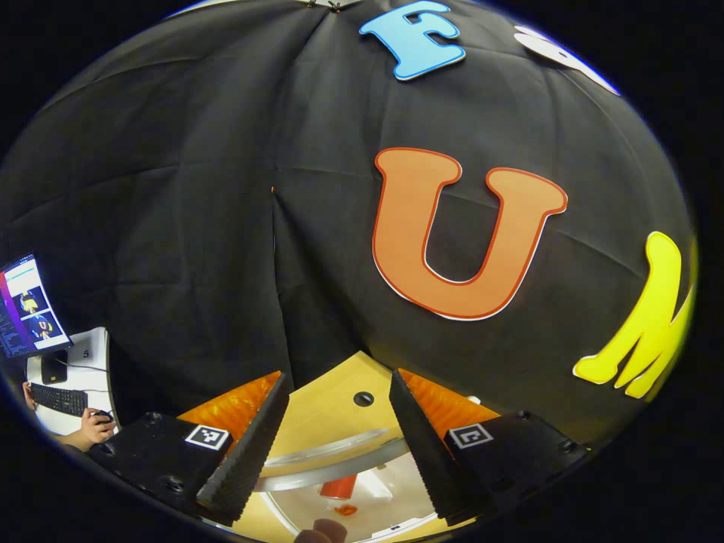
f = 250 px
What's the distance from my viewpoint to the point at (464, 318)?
~35.6cm.

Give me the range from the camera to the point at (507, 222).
~28.3cm.

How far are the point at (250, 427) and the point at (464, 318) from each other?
~35.3cm.

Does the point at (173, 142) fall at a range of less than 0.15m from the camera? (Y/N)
N.

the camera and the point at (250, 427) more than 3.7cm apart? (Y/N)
Y.

